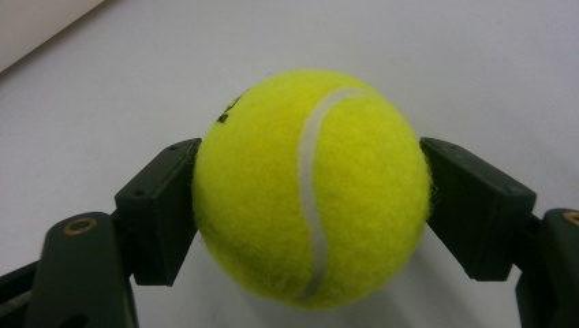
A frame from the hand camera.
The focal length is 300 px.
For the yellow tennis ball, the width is 2.3 inches.
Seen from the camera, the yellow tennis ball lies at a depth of 2.5 inches.
